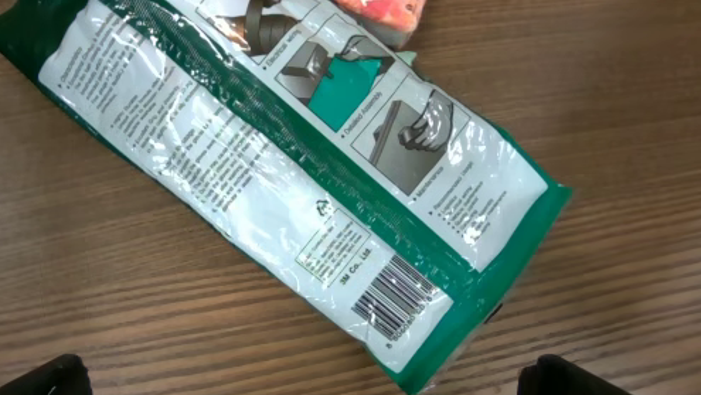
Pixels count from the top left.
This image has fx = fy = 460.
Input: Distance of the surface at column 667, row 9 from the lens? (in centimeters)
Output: roughly 32.7 centimeters
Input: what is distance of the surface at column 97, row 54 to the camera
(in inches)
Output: roughly 8.4 inches
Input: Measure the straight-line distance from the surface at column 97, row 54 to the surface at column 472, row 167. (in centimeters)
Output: roughly 19.1 centimeters
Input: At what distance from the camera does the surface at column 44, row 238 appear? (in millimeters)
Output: roughly 228 millimeters
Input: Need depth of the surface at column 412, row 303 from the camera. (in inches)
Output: roughly 9.2 inches
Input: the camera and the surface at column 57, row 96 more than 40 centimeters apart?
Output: nope
